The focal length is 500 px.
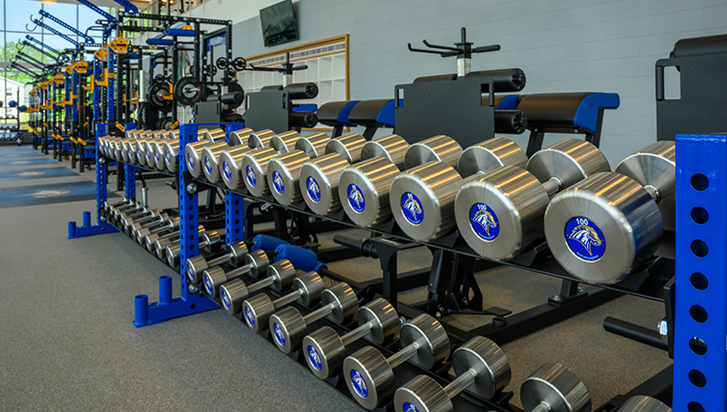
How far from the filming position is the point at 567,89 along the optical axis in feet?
14.1

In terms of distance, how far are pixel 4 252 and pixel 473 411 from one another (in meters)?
3.61

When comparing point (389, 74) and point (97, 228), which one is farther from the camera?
point (389, 74)

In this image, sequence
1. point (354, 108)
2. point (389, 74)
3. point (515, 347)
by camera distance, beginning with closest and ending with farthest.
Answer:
point (515, 347) < point (354, 108) < point (389, 74)

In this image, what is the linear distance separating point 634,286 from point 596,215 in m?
0.14

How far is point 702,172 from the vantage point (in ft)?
2.18

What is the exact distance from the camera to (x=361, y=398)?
53.9 inches

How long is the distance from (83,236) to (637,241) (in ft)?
13.9

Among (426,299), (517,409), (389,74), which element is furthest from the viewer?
(389,74)

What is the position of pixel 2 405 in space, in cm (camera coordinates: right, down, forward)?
(-116, 64, 161)

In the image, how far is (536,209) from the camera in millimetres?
936

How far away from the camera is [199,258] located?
2.31 meters

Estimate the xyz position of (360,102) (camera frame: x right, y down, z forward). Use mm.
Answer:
(-21, -691, 3332)

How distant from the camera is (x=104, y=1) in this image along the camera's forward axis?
14.0 metres

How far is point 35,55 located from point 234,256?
2208 centimetres

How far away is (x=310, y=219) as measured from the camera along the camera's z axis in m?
4.36

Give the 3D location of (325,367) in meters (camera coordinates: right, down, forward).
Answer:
(-0.11, 0.47, 1.46)

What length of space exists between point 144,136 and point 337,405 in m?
2.04

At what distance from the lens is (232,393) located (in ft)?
5.52

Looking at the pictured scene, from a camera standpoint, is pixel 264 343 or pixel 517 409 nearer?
pixel 517 409

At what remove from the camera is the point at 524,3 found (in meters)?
4.54

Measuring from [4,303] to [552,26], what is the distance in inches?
173

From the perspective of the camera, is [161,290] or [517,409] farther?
[161,290]
